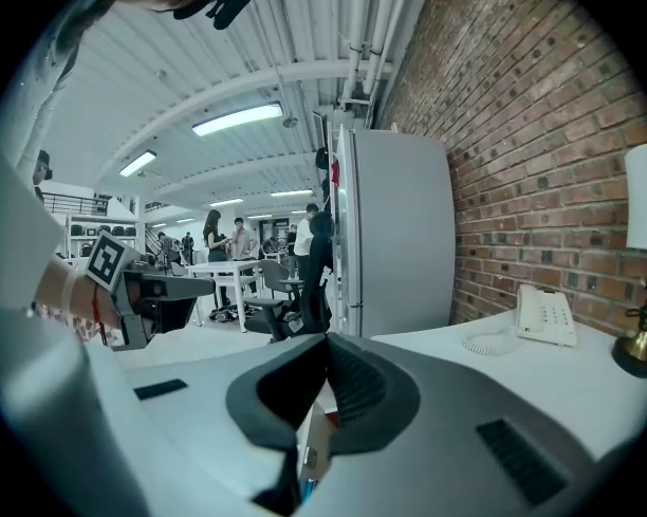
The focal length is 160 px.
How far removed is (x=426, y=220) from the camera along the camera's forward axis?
2.070 feet

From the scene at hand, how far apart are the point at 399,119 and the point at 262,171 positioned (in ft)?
10.20

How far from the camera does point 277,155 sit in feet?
9.56

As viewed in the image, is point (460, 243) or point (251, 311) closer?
point (460, 243)

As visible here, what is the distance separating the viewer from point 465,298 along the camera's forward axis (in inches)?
24.67

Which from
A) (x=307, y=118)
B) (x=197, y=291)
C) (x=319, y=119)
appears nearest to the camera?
(x=197, y=291)

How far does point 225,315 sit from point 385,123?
3.03 meters

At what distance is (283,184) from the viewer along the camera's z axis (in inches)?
142.03

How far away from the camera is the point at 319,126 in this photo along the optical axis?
1.79m

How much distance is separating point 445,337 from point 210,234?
271.3 cm

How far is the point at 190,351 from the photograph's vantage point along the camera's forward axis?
1146 mm

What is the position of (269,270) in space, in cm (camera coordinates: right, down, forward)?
(-66.3, 14.2, 187.9)

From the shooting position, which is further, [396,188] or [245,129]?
[245,129]

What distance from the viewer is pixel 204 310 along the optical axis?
2.16 m

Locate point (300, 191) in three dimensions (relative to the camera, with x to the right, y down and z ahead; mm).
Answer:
(-543, -1580, 3580)

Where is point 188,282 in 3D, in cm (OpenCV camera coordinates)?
(-18.3, 3.3, 17.8)

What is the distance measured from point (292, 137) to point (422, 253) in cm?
291.2

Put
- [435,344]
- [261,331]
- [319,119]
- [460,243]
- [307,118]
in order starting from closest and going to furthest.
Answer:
[435,344]
[460,243]
[261,331]
[319,119]
[307,118]

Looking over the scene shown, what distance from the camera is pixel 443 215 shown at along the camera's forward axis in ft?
2.05

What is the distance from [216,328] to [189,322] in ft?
1.59

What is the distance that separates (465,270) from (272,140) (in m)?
3.21

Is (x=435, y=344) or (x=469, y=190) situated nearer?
(x=435, y=344)

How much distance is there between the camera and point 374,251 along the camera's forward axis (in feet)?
2.14
